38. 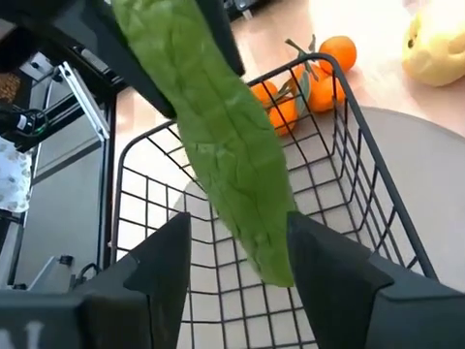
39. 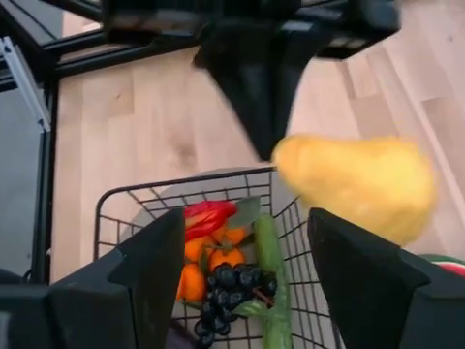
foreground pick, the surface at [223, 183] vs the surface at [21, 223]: the surface at [223, 183]
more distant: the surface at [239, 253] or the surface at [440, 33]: the surface at [440, 33]
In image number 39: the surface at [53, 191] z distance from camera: 19.3 inches
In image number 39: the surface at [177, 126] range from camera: 19.8 inches
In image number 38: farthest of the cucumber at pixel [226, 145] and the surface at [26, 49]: the surface at [26, 49]
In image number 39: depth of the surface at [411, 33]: 20.4 inches
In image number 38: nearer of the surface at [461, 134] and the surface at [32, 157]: the surface at [461, 134]
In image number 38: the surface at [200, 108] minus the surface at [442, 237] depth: -6.2 inches
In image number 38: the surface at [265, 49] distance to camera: 19.0 inches
